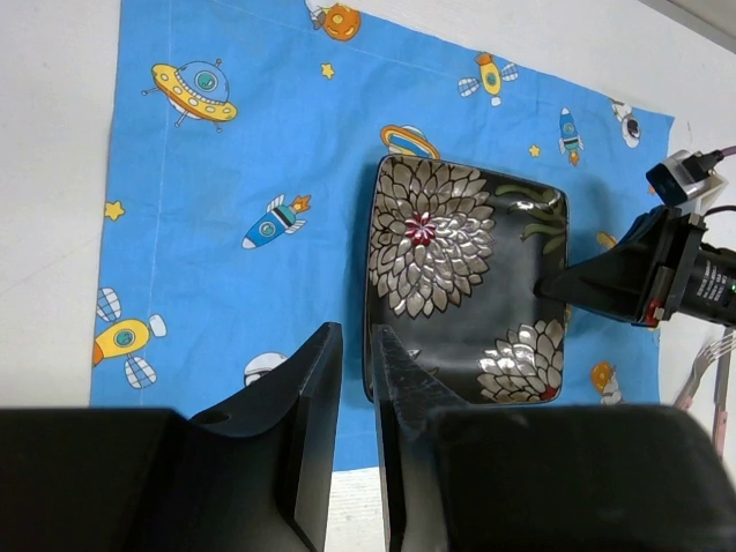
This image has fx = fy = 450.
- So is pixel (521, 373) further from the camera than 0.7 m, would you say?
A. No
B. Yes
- A. No
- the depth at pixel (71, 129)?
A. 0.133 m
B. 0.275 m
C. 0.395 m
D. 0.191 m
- B. 0.275 m
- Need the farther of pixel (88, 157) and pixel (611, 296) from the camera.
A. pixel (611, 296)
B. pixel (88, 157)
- A. pixel (611, 296)
